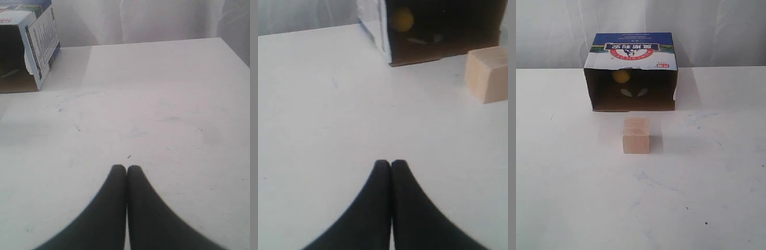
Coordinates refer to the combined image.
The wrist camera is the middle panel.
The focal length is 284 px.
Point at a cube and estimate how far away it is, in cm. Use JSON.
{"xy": [495, 73], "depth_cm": 39.7}
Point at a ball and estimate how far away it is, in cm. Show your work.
Position in the image: (403, 19)
Edges: (403, 7), (403, 32)
Size in pixels = 32 − 7 = 25 px
True size ≈ 4.2 cm
Distance from the camera = focal length × true size ÷ size in pixels = 284 × 4.2 ÷ 25 = 47.7 cm
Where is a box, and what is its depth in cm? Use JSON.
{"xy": [444, 19], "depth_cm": 52.7}
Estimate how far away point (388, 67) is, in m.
0.524
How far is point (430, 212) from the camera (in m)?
0.078
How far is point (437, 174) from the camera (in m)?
0.316
